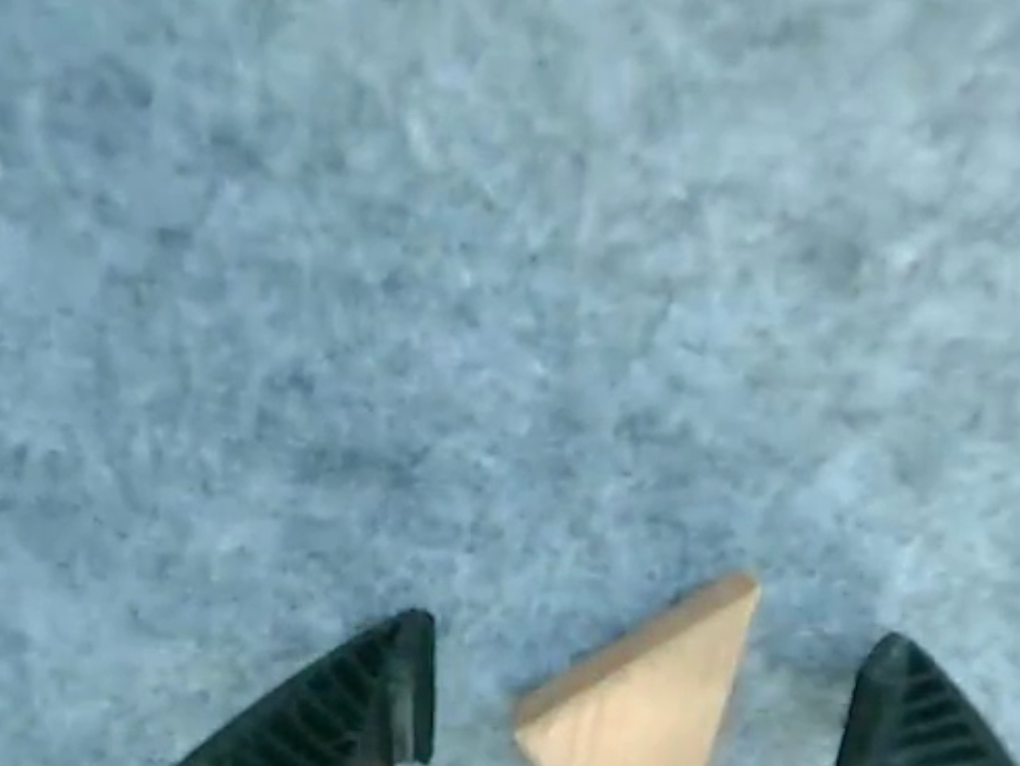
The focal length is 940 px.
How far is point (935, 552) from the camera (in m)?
0.117
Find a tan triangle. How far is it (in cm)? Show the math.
Pixel: (619, 731)
Endpoints: (535, 691), (711, 747)
Span in the image = √((711 − 535)² + (747 − 691)²) = 185 px
Real span ≈ 2.2 cm
Distance = focal length × real span / span in the image = 940 × 2.2 / 185 = 11.2 cm
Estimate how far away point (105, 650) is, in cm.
12.0
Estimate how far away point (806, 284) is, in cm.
10.8
